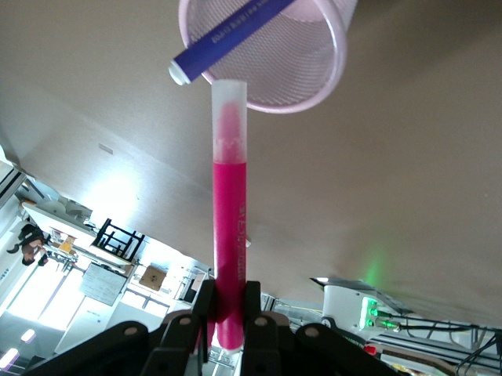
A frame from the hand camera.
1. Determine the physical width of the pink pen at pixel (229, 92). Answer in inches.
0.6 in
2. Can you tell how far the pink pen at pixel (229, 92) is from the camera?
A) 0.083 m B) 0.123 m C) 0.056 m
B
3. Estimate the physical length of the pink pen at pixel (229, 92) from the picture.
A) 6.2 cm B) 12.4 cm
B
